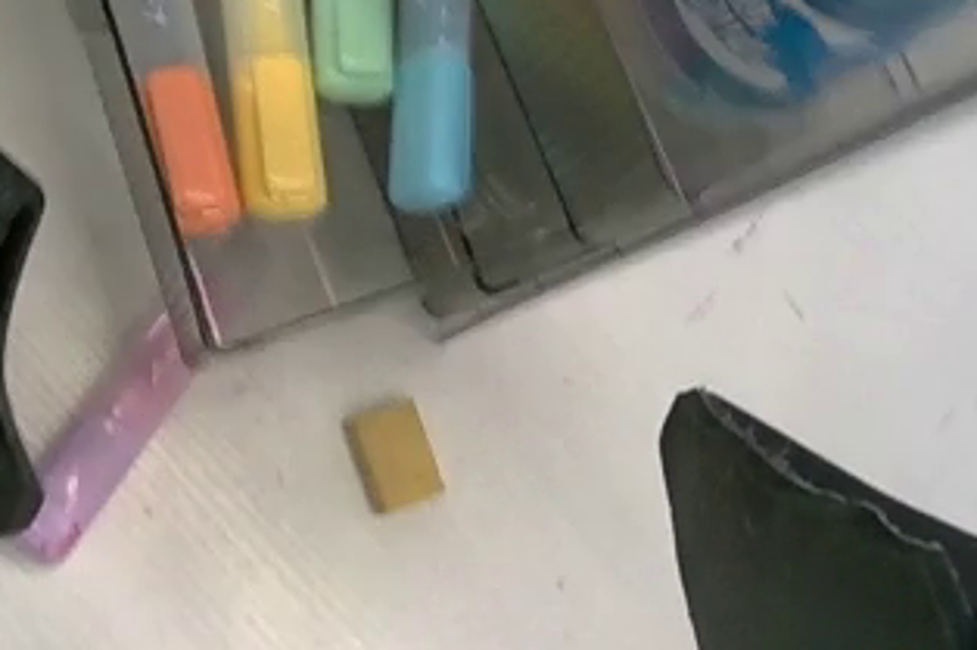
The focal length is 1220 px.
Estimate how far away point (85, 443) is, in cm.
36.0
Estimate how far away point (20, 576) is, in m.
0.36
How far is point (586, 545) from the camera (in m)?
0.41
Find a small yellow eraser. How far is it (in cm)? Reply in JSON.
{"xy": [387, 436], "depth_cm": 38.8}
